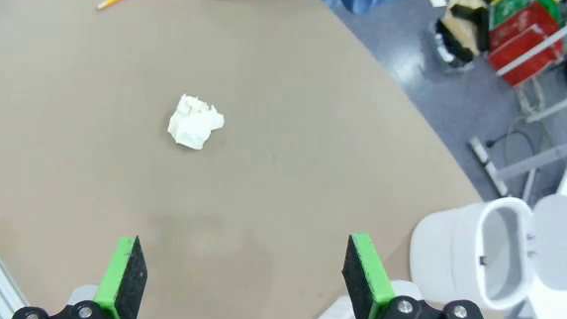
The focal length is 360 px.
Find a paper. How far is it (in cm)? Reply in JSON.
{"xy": [194, 119], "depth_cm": 42.3}
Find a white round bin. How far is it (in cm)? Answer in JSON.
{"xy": [469, 250], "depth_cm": 33.5}
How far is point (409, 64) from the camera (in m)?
1.66
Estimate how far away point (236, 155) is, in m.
0.45
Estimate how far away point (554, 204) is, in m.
0.32
